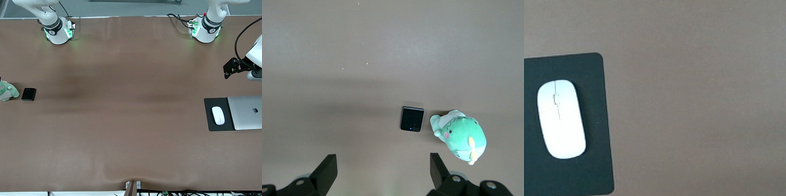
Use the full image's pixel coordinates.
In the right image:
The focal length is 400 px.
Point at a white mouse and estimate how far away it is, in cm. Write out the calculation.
Position in the image: (561, 119)
Endpoints: (553, 82), (568, 158)
Span in pixels = √((568 - 553)² + (158 - 82)²) = 77 px
Actual span ≈ 11.2 cm
Distance from the camera = focal length × actual span / span in pixels = 400 × 11.2 / 77 = 58.2 cm
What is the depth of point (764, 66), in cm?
57.1
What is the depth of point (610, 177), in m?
0.590
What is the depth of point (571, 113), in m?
0.567
